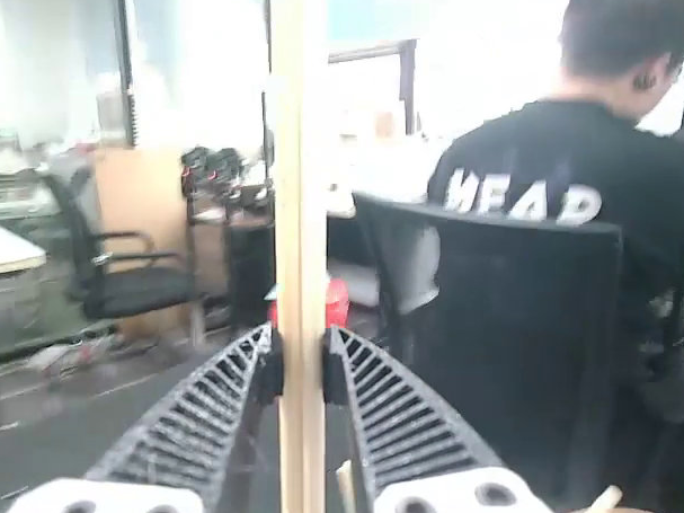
Q: Distance between the spot at (79, 17) and the spot at (654, 447) please
Give it in feet. A rough figure will do. Spell it out.
A: nine feet
Q: Distance from camera: which is greater, the spot at (654, 447) or the spot at (163, 8)?
A: the spot at (163, 8)
Q: Is the camera more than 4.4 feet away from the spot at (33, 118)?
A: yes
Q: Between the spot at (108, 125) and the spot at (33, 118), how far is it? Give it in feet. A rough figure will do. Spell it out.
A: one foot
